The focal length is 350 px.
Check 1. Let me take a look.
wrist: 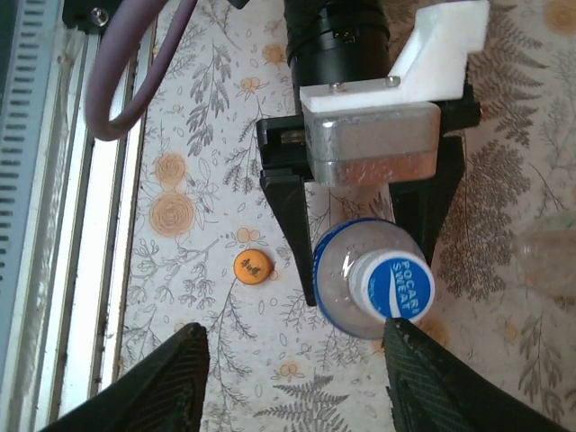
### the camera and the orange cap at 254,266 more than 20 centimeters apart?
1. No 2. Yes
2. Yes

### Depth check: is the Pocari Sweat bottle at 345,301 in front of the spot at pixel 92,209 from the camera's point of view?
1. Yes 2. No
1. Yes

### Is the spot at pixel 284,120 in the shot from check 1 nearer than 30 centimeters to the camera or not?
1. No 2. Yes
2. Yes

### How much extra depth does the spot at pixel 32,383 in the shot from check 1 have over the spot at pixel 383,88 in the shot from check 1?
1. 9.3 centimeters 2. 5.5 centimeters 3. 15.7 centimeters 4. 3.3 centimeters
3. 15.7 centimeters

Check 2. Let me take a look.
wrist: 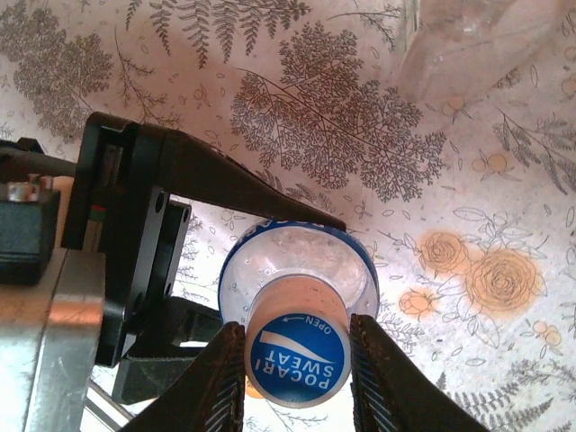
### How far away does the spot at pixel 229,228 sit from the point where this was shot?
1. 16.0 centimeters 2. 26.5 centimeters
2. 26.5 centimeters

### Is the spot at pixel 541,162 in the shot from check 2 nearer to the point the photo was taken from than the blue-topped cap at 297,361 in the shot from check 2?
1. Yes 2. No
2. No

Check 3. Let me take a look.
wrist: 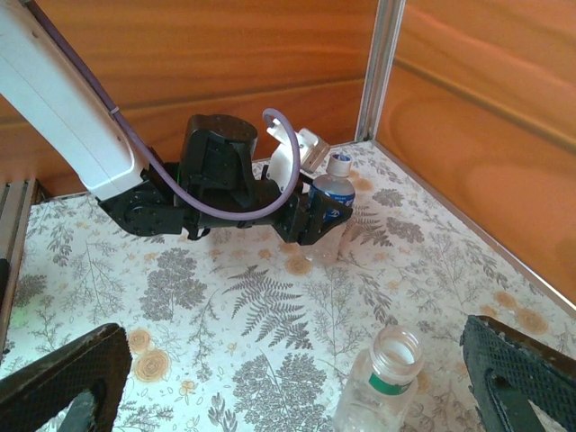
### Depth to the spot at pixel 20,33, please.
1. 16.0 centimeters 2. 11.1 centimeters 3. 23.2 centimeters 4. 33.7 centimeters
3. 23.2 centimeters

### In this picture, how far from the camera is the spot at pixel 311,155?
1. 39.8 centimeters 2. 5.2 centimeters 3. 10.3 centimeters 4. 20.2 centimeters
1. 39.8 centimeters

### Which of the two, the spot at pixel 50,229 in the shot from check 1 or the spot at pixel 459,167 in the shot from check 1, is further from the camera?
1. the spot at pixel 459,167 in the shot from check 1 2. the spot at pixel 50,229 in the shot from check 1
2. the spot at pixel 50,229 in the shot from check 1

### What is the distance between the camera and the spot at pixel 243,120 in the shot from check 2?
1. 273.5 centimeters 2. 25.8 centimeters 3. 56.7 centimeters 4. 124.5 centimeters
2. 25.8 centimeters

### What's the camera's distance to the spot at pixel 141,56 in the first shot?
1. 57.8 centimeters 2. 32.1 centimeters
2. 32.1 centimeters

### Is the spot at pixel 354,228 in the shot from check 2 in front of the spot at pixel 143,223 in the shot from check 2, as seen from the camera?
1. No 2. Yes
1. No

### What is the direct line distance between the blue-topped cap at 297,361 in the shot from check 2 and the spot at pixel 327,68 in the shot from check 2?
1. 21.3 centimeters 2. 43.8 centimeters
1. 21.3 centimeters

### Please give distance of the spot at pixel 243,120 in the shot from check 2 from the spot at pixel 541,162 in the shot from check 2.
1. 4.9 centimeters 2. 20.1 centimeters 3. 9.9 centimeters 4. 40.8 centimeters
2. 20.1 centimeters

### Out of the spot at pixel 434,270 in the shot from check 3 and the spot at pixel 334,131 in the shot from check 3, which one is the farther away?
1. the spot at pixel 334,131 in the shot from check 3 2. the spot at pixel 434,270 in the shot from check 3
1. the spot at pixel 334,131 in the shot from check 3

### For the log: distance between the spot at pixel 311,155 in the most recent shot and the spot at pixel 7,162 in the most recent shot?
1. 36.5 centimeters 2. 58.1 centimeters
2. 58.1 centimeters

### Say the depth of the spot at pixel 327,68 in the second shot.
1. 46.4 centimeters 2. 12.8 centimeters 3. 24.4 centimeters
3. 24.4 centimeters

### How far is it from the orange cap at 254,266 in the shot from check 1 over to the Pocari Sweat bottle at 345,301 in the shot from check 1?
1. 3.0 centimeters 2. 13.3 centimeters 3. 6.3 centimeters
2. 13.3 centimeters

